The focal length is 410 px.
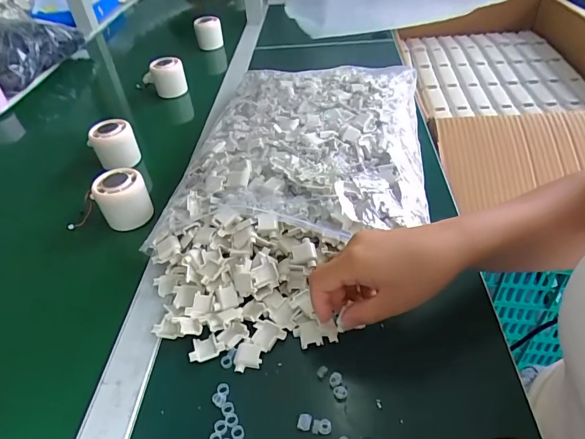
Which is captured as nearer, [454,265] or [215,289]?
[454,265]

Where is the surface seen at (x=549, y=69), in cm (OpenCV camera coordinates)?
(60.2, -35.3, 96.4)

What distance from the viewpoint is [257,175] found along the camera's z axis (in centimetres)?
44.6

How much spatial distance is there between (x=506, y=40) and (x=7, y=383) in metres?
1.303

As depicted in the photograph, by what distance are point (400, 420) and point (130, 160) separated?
18.87 inches

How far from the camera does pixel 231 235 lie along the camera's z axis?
16.13 inches

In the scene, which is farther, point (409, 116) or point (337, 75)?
point (337, 75)

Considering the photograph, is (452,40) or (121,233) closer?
(121,233)

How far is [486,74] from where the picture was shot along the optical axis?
98.3 cm

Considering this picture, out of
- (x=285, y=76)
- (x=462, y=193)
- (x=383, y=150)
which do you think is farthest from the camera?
(x=462, y=193)

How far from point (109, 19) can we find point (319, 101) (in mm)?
1080

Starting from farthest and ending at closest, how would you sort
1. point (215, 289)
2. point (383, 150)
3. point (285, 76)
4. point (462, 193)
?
1. point (462, 193)
2. point (285, 76)
3. point (383, 150)
4. point (215, 289)

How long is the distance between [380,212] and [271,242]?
110mm

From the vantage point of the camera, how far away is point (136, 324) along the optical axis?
385mm

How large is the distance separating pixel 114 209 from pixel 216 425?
270mm

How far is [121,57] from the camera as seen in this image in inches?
58.89

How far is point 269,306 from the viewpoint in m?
0.379

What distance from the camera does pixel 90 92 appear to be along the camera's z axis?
1165 millimetres

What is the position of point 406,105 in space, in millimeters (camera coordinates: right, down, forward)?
(157, -157, 569)

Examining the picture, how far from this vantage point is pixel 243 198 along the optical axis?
16.61 inches

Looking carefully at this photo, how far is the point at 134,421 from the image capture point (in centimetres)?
31.8

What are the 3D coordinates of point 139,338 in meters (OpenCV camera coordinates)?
(-0.138, 0.107, 0.371)

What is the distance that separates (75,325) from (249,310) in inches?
9.53
